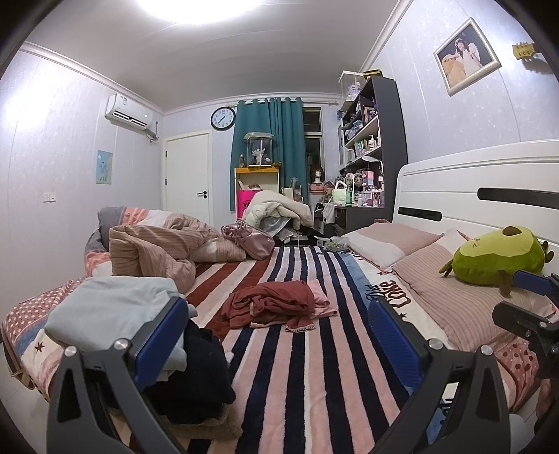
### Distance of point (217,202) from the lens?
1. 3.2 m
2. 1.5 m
1

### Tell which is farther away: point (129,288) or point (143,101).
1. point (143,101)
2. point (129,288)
1

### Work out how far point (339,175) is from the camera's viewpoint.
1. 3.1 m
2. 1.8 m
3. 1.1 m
1

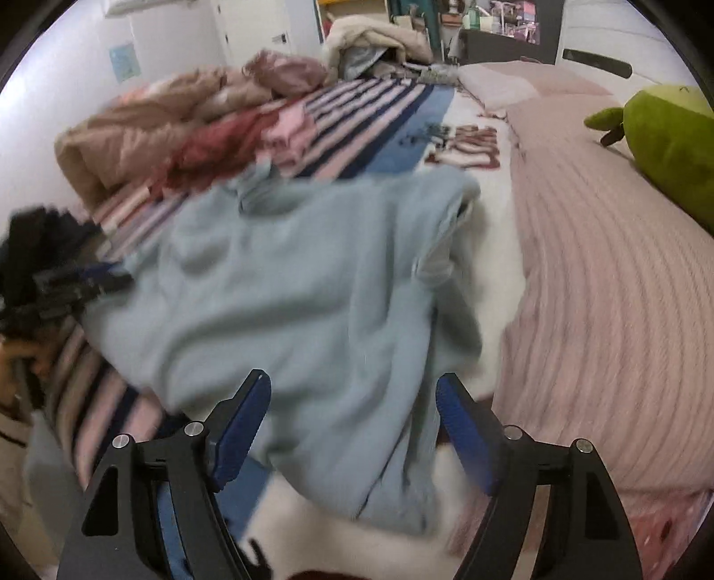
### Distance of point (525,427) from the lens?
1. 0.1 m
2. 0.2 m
1

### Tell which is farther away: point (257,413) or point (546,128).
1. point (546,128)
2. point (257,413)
1

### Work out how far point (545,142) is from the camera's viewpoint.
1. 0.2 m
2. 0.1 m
1

